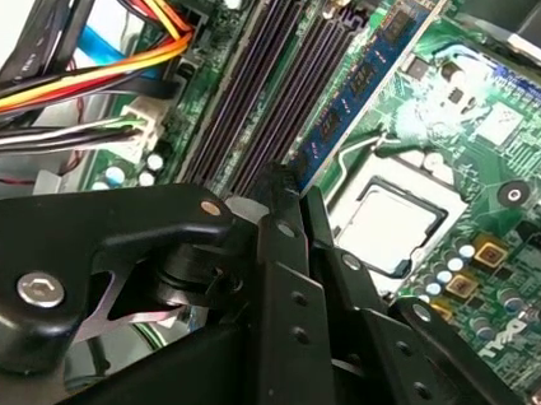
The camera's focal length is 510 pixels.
closest between point <238, 352> and the blue-green ram located at <369, 68>	point <238, 352>
measured distance point <479, 250> to the blue-green ram located at <369, 68>	9.5 cm
point <85, 170> depth value	21.8 cm
estimated 3D distance, point <238, 352> to point <476, 287>	17.2 cm
depth reading for point <479, 250>	20.9 cm
sensor-to-point <353, 232> distance	21.0 cm
point <476, 287> depth value	22.6 cm
camera-to-point <12, 285> distance	7.0 cm
